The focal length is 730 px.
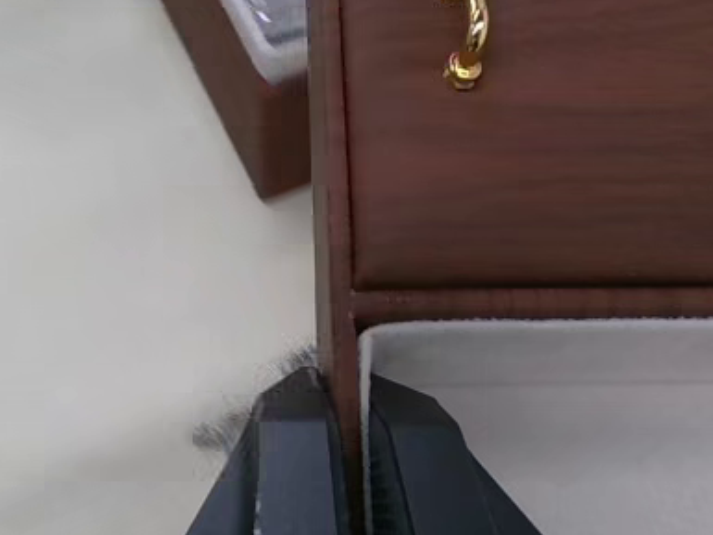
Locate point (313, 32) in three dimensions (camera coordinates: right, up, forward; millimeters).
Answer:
(-7, 37, 116)

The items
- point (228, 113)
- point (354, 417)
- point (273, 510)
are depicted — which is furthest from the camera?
point (228, 113)

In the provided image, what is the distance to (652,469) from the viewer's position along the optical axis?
0.372 feet

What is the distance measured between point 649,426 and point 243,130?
5.86 inches

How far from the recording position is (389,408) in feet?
0.276

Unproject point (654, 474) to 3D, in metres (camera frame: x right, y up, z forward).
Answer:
(0.045, -0.032, 0.113)

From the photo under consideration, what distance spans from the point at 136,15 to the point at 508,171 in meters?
0.211

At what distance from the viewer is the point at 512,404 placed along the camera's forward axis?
4.37 inches

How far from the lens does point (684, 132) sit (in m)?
0.107

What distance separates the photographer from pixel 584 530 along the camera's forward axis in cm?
11.1

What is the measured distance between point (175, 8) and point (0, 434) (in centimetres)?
14.8

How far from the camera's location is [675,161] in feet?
0.343

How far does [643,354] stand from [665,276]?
14 millimetres

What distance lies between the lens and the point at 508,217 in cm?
9.7

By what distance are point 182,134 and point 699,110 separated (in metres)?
0.174

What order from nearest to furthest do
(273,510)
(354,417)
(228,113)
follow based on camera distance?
(273,510), (354,417), (228,113)

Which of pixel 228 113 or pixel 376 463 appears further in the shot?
pixel 228 113

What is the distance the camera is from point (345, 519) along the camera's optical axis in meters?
0.065

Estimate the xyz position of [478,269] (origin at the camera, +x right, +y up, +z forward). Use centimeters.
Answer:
(1.5, 0.0, 9.3)

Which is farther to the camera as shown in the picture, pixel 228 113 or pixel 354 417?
pixel 228 113

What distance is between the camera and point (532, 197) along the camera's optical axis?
98 millimetres

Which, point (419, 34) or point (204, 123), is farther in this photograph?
point (204, 123)
